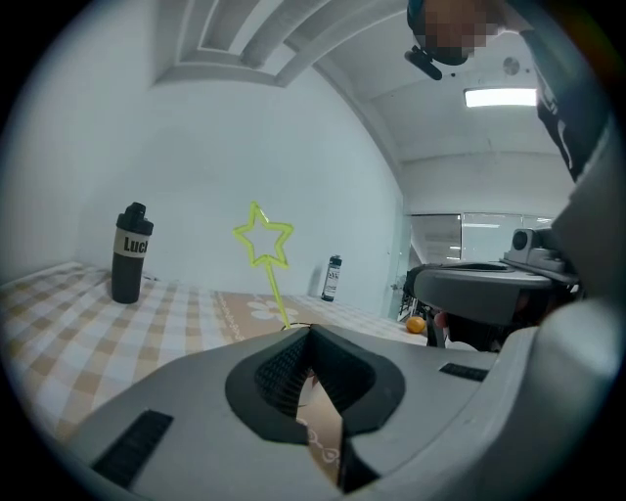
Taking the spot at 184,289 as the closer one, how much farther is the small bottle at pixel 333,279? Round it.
Something like 17 in.
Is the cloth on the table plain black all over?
No, it has a beige and white checked pattern.
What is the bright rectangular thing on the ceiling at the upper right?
A ceiling light
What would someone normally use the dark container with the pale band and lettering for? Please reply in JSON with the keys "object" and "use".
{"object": "bottle", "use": "holding and carrying drinks"}
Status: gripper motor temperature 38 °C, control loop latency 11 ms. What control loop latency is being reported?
The control loop latency is reported as 11 ms.
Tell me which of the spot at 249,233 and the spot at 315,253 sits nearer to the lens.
The spot at 249,233 is closer to the camera.
